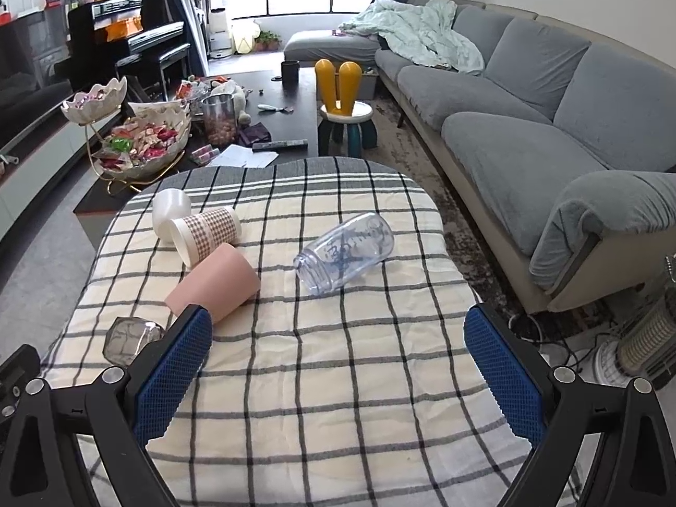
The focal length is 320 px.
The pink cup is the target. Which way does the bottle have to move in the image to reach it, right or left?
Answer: Left.
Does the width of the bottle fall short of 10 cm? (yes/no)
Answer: Yes.
